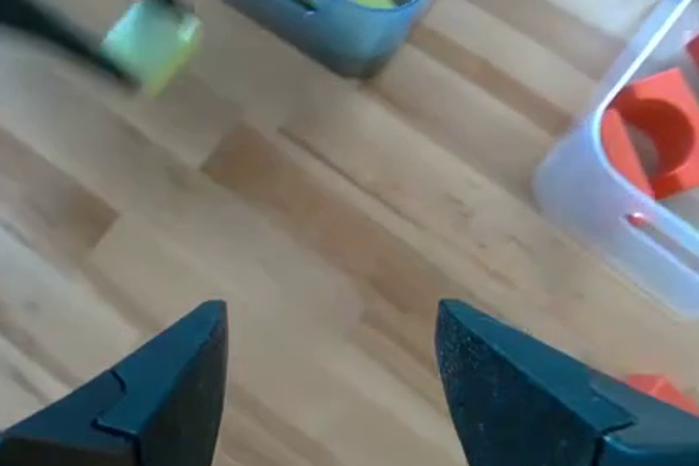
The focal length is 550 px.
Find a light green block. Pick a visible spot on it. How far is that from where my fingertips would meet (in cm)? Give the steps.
Where the fingertips would meet: pixel (340, 324), depth ≈ 10.9 cm
Light green block: pixel (153, 39), depth ≈ 22.2 cm
Ahead = object depth - fingertip depth = 22.2 - 10.9 = 11.3 cm
Right of the fingertips ≈ -6.5 cm
Down from the fingertips ≈ -9.6 cm
Total distance = √(ahead² + right² + down²) = √(11.3² + (-6.5)² + (-9.6)²) = 16.2 cm
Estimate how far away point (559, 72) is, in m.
0.32
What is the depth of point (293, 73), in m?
0.31
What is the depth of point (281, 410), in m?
0.28
